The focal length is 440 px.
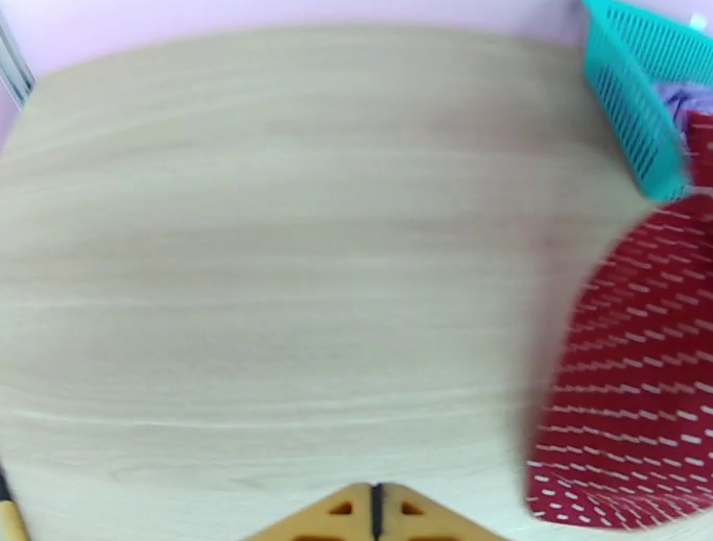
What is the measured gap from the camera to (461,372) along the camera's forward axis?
0.288 m

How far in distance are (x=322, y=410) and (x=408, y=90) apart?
303mm

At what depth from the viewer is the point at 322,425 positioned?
272 mm

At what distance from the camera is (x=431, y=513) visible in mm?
72

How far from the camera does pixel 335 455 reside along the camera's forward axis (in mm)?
264

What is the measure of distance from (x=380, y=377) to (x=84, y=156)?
13.92 inches

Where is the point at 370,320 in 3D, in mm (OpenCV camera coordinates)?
(9, 34, 302)

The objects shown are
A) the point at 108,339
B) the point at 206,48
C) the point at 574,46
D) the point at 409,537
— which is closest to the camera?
the point at 409,537

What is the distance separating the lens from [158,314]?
299 mm

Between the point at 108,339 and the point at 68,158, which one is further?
the point at 68,158

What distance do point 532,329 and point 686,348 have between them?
157 millimetres

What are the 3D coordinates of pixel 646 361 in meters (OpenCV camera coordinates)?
(0.140, 0.043, 0.172)

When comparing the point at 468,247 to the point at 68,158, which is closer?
the point at 468,247

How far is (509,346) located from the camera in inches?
11.69

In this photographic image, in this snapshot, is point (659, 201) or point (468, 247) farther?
point (659, 201)

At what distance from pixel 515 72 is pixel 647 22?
0.206m

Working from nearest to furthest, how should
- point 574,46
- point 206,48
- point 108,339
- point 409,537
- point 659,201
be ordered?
1. point 409,537
2. point 108,339
3. point 659,201
4. point 206,48
5. point 574,46

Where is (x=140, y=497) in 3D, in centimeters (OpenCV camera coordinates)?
(-15.2, 15.5, 24.3)

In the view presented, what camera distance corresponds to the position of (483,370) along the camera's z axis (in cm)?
28.9

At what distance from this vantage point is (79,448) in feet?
0.829

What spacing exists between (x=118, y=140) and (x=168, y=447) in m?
0.292

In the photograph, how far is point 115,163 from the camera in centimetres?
35.7

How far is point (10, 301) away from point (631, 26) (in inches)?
28.47
